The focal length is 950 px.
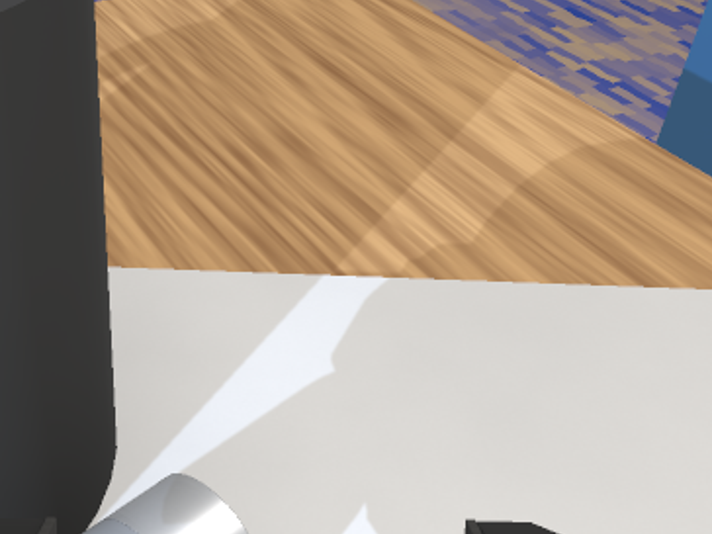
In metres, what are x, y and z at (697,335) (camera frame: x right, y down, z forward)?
(0.078, 0.016, 0.228)

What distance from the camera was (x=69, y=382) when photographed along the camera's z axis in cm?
14.0

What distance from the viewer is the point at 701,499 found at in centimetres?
18.9

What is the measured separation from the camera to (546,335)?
22.1 centimetres

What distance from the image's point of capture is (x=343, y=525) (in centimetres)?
17.2

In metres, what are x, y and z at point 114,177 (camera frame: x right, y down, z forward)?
(-0.066, -0.025, 0.255)

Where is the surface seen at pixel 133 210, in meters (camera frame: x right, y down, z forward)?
(-0.058, -0.015, 0.244)

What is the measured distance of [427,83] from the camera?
0.32 m

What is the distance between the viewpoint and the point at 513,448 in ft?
0.63

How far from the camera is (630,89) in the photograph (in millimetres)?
2364

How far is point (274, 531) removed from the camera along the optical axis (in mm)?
169

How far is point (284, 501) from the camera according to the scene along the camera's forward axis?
0.17 metres
